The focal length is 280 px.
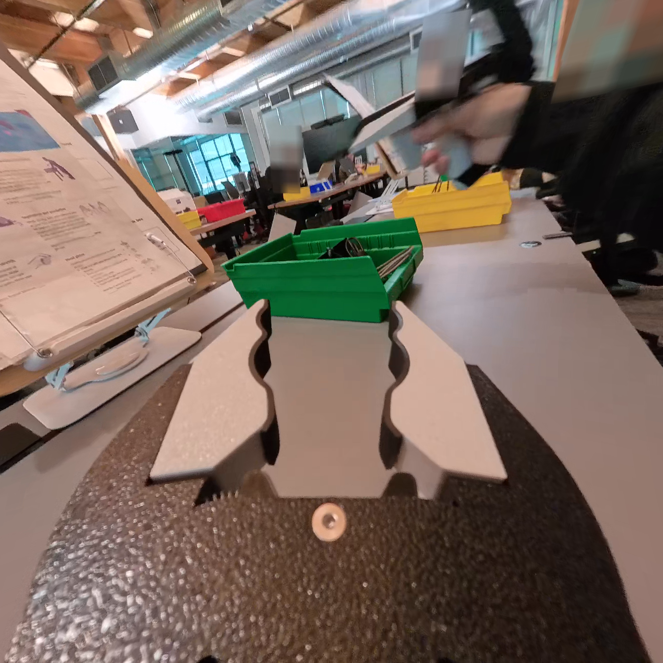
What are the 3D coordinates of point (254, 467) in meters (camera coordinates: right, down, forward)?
(-0.019, 0.034, 0.069)

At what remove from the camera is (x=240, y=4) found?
2.88 meters

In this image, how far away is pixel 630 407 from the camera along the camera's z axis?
213mm

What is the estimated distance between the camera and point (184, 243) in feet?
1.50

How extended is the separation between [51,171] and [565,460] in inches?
24.51

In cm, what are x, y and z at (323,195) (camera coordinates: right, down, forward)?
(-9.8, -156.9, 322.1)

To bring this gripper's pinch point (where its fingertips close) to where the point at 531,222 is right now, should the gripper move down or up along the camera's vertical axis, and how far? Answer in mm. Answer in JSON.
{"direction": "up", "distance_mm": 246}

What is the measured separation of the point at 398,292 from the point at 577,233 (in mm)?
918

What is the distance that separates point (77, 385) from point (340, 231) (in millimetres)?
513

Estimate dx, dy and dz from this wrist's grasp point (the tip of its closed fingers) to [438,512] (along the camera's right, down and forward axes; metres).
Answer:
(0.020, 0.048, -0.101)

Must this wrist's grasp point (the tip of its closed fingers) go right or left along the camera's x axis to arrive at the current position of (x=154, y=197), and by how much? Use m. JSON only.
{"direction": "left", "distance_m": 0.287}

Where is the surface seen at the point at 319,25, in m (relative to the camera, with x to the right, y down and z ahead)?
(-0.194, -4.849, 4.402)

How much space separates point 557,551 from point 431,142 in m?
0.37

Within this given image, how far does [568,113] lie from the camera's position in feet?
0.83

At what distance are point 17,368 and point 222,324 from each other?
0.27m

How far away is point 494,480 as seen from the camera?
61 millimetres

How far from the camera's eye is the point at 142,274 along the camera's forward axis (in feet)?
1.26

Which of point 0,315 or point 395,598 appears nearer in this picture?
point 395,598

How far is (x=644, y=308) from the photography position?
4.650ft

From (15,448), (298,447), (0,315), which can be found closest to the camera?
(298,447)

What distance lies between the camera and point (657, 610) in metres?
0.13

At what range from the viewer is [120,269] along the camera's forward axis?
369mm

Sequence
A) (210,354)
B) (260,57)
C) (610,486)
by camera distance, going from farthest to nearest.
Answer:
(260,57) → (610,486) → (210,354)

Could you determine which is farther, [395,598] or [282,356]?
[282,356]

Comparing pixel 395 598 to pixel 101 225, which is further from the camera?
pixel 101 225

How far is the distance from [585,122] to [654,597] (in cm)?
34.3

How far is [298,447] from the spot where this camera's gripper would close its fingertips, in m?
0.15
